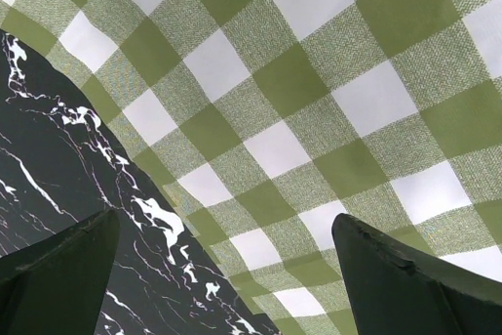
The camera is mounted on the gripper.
Must the end effector translate rightward to align with the checked cloth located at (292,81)? Reply YES or NO.
YES

How far to go forward till I'm level with the checked cloth? Answer in cm. Just the number.
5

